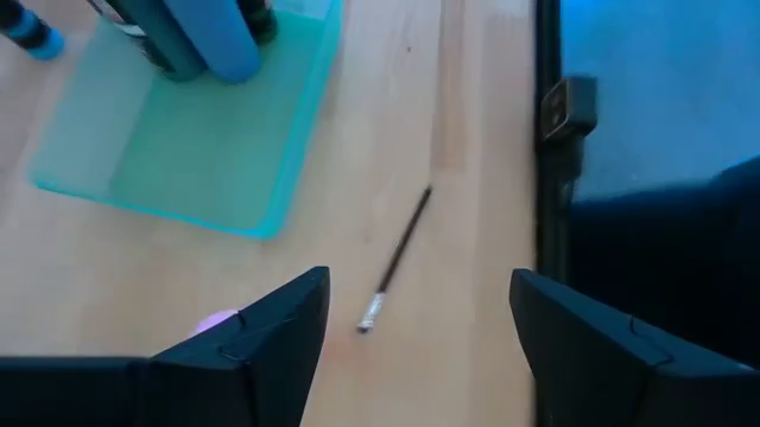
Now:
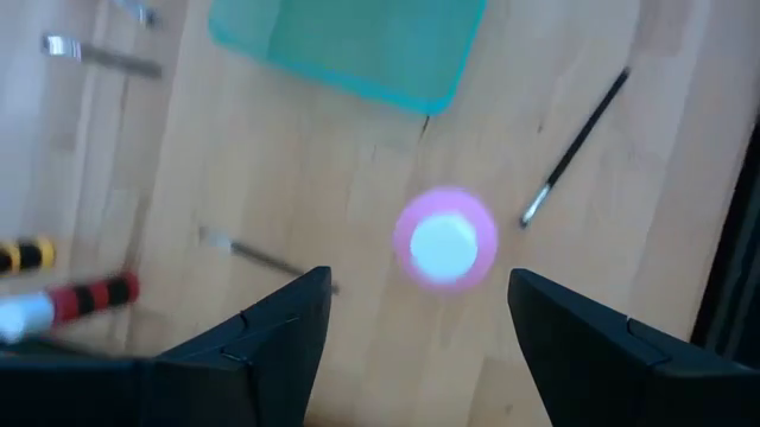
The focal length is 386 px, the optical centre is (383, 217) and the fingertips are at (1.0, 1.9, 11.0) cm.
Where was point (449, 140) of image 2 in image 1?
[286, 258]
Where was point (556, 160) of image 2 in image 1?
[384, 268]
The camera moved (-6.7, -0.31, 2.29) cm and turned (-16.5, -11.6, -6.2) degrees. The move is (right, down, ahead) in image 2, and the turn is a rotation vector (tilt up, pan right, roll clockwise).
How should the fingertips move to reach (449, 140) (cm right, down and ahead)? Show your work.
Same point in image 1: (286, 258)
Lens distortion: small
Corrected for the turn = (286, 258) rotated by (16.5, 11.6, 6.2) degrees = (368, 140)
Parallax in x = 368 − 449 = -81 px
Pixels from centre = 368 − 383 = -15 px
Depth = (focal length × move right − pixels from centre × move ahead) / parallax = (386 × (-6.7) − (-15) × 2.29) / (-81) = (-2586.2 − (-34.35)) / (-81) = -2551.85 / (-81) = 31.5 cm
Right of the camera = (x − centre x) × depth / focal length = (449 − 383) × 31.5 / 386 = 5.4 cm
Down from the camera = (y − centre y) × depth / focal length = (140 − 217) × 31.5 / 386 = -6.3 cm
Offset = (right, down, depth) − fingertips = (5.4, -6.3, 31.5) − (1.0, 1.9, 11.0) = (4.4, -8.2, 20.5) cm
Would closing now pinch that exact spot? no
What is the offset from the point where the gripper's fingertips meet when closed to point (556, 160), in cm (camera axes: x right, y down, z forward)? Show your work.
Same point in image 1: (384, 268)
Lens distortion: small
Corrected for the turn = (384, 268) rotated by (16.5, 11.6, 6.2) degrees = (464, 160)
Parallax in x = 464 − 556 = -92 px
Pixels from centre = 464 − 383 = 81 px
Depth = (focal length × move right − pixels from centre × move ahead) / parallax = (386 × (-6.7) − 81 × 2.29) / (-92) = (-2586.2 − 185.49) / (-92) = -2771.69 / (-92) = 30.1 cm
Right of the camera = (x − centre x) × depth / focal length = (556 − 383) × 30.1 / 386 = 13.5 cm
Down from the camera = (y − centre y) × depth / focal length = (160 − 217) × 30.1 / 386 = -4.4 cm
Offset = (right, down, depth) − fingertips = (13.5, -4.4, 30.1) − (1.0, 1.9, 11.0) = (12.5, -6.3, 19.1) cm
Would closing now pinch that exact spot? no
